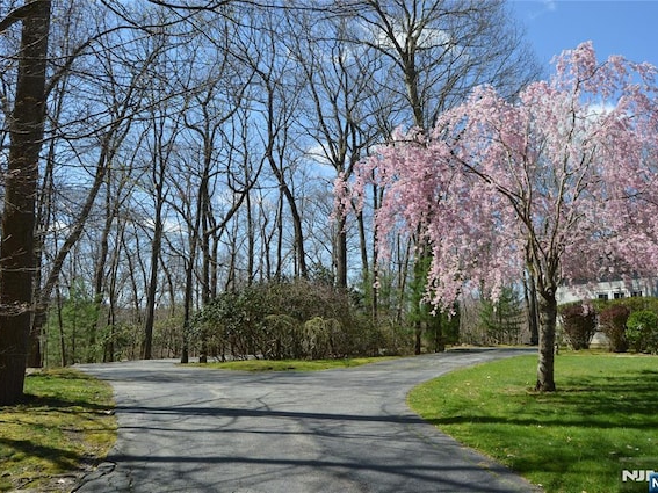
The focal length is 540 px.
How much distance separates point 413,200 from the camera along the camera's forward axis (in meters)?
9.24

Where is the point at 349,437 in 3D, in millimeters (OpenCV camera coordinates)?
(239, 2195, 6219)

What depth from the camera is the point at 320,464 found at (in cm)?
522

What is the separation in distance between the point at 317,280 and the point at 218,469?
14.7m

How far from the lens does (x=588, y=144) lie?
352 inches

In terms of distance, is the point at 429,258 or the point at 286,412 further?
the point at 429,258

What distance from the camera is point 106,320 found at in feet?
107

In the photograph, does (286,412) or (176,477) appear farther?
(286,412)

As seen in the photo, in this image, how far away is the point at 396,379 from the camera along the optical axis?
11592 mm

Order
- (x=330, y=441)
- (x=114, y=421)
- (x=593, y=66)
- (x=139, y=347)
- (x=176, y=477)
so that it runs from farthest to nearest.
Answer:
(x=139, y=347), (x=593, y=66), (x=114, y=421), (x=330, y=441), (x=176, y=477)

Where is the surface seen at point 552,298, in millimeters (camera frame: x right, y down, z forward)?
(3727, 869, 9076)

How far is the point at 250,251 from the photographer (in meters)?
35.3

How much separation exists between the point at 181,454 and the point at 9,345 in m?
3.84

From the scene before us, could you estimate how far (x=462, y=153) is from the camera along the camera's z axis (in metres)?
9.35

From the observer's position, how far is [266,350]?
17505 mm

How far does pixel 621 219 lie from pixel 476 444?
541 cm

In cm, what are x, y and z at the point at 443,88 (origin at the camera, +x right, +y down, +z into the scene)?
(471, -648, 2232)

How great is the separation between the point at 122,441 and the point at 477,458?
12.8 feet

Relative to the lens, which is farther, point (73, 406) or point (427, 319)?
point (427, 319)

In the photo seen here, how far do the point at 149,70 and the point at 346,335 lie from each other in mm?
14351

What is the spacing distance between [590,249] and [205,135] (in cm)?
1531

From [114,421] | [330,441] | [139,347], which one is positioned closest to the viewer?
[330,441]

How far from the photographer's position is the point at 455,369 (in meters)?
13.8
